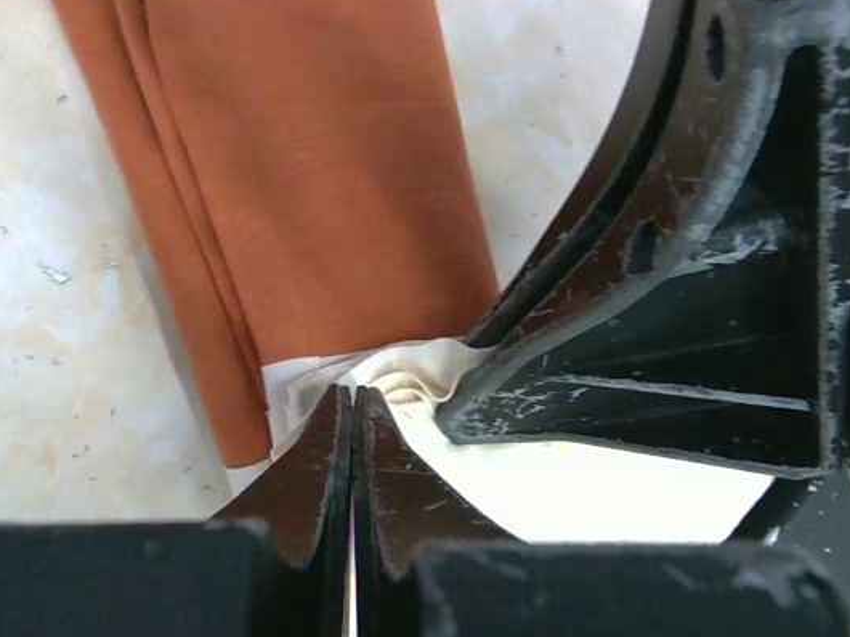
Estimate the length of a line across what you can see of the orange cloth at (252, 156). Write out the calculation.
Physical size ≈ 8.4 cm
Edge pixels: (132, 201), (451, 83)
Size in pixels = sqrt((451 - 132)^2 + (201 - 83)^2) = 340 px
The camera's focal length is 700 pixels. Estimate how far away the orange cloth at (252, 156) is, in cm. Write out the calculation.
Distance = focal length * physical size / size in pixels = 700 * 8.4 / 340 = 17.3 cm
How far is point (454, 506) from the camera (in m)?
0.09
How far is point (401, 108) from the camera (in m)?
0.17
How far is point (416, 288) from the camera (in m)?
0.17
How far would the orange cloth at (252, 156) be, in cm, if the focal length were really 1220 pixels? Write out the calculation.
Distance = focal length * physical size / size in pixels = 1220 * 8.4 / 340 = 30.1 cm
